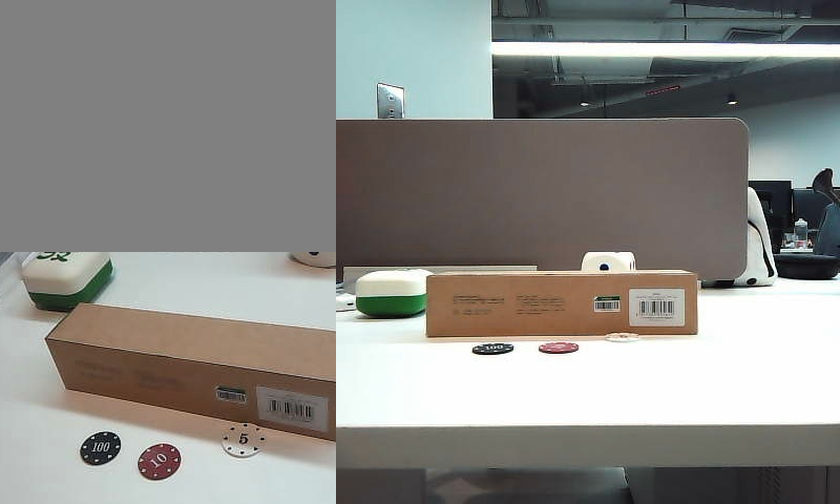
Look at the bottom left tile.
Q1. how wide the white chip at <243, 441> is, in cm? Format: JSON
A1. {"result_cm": 3.7}

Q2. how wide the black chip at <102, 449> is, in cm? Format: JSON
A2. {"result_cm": 3.9}

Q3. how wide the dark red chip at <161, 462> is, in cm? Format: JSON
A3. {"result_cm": 3.8}

